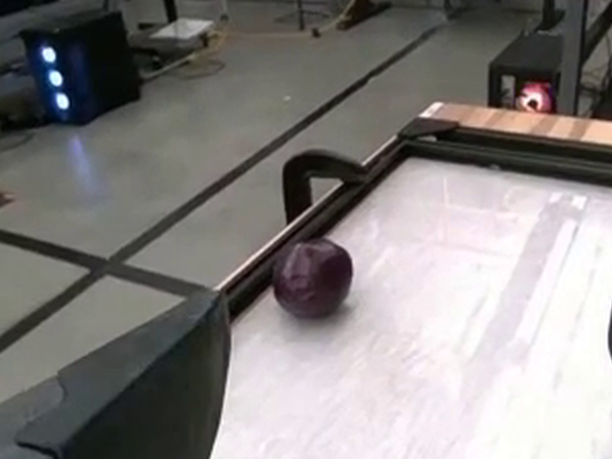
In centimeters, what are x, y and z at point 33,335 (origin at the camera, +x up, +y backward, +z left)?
(-30.7, -201.4, 79.2)

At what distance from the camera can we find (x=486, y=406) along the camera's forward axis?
0.451 meters

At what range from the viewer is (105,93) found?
3.611m

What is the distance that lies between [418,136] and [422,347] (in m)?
0.377

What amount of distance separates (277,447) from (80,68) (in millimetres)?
3347

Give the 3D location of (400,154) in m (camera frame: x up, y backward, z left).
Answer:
(0.091, -0.800, -0.116)

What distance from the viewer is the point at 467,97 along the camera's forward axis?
328.2cm

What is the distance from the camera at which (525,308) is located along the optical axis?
53.7cm

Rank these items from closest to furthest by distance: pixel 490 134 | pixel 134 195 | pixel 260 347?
pixel 260 347 < pixel 490 134 < pixel 134 195

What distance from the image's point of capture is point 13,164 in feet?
10.353

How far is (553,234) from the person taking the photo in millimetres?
625

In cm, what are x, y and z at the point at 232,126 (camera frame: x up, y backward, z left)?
(51.0, -328.4, 35.5)

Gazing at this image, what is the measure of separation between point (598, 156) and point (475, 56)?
3.316 m

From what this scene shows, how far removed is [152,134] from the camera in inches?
130.44

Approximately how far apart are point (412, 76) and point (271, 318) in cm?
325.3

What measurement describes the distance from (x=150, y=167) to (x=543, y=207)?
8.199ft

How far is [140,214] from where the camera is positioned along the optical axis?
260.3 centimetres

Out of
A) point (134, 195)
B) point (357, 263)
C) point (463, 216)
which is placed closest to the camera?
point (357, 263)

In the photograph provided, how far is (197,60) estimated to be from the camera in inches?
168.99

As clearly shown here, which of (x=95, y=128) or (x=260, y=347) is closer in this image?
(x=260, y=347)

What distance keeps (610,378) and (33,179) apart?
114.88 inches

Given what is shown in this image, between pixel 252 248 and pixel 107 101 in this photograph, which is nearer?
pixel 252 248

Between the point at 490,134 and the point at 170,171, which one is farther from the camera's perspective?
the point at 170,171
